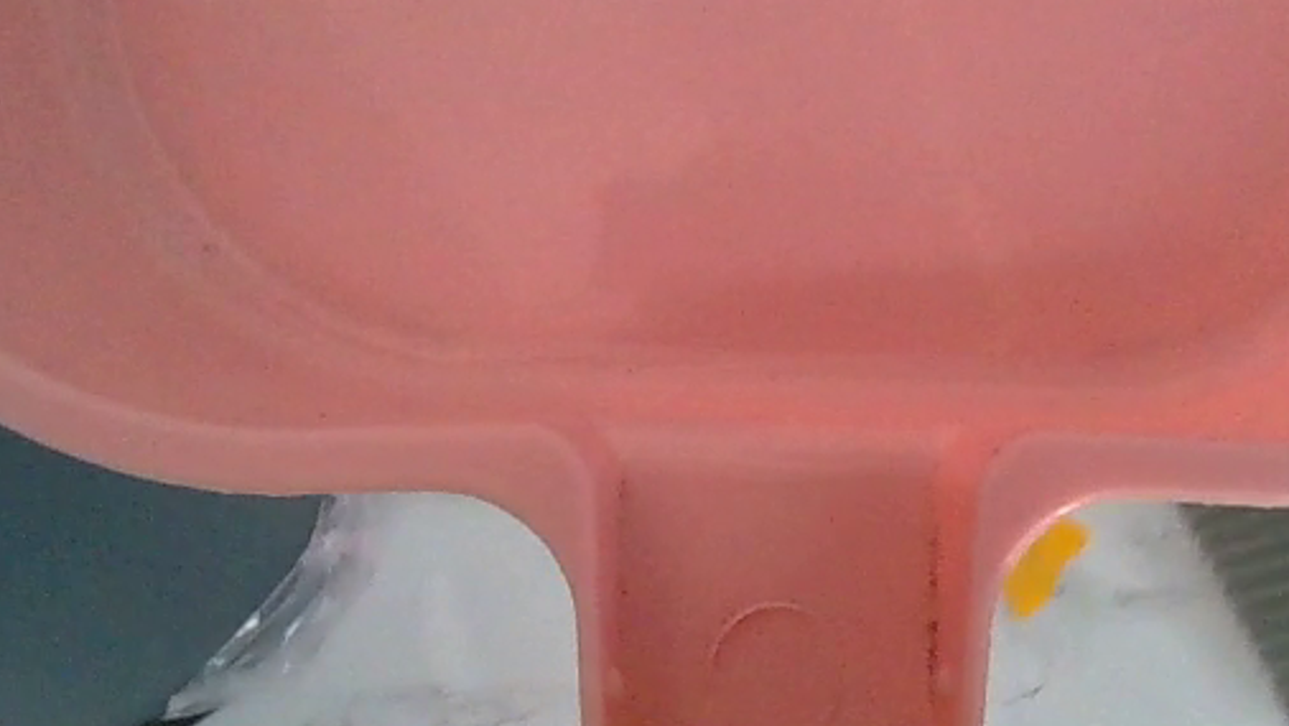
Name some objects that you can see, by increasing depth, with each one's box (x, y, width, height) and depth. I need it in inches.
1. clear plastic wrapper: [163, 494, 211, 227]; 13.4 in
2. small orange object: [1004, 520, 86, 99]; 16.7 in

